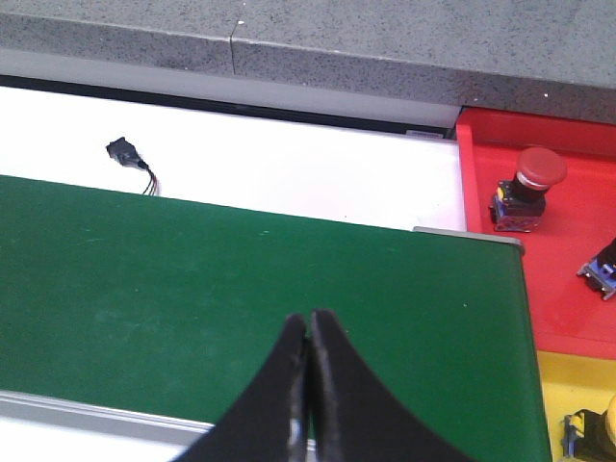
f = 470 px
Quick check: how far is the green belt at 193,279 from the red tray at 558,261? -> 0.30 meters
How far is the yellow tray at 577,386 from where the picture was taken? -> 0.33 meters
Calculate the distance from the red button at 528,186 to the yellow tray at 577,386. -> 0.15 meters
